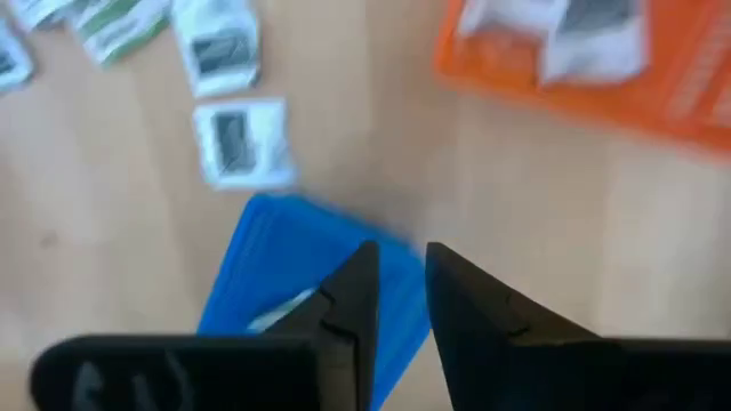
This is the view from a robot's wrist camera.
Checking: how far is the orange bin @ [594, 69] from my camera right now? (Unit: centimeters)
approximately 20.2 cm
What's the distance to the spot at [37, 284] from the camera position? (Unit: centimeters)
approximately 25.1 cm
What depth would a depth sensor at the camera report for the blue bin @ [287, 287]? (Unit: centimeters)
approximately 21.7 cm
